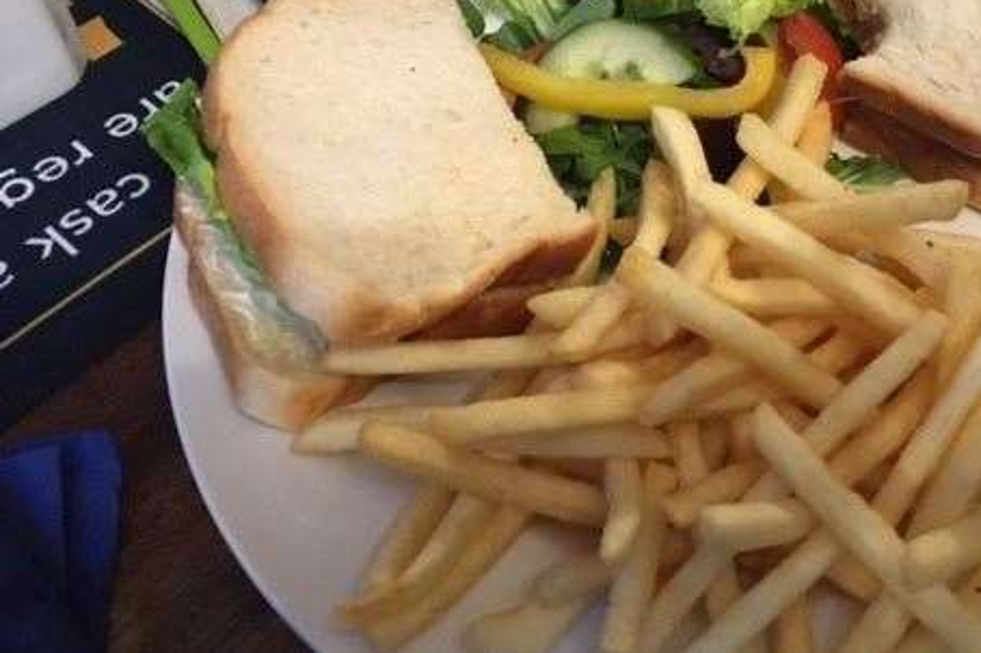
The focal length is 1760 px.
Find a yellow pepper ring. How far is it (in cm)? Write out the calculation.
Pixel: (634, 89)
Opposite edges: (495, 78), (772, 89)
Span in the image = √((772 - 495)² + (89 - 78)²) = 277 px
Real span ≈ 7.1 cm
Distance = focal length · real span / span in the image = 1760 · 7.1 / 277 = 45.1 cm
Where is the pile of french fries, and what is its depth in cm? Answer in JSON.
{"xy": [770, 442], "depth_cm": 34.8}
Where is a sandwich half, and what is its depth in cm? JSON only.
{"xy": [357, 191], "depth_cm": 41.3}
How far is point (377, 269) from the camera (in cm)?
40.2
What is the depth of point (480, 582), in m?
0.376
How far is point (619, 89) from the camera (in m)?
0.449
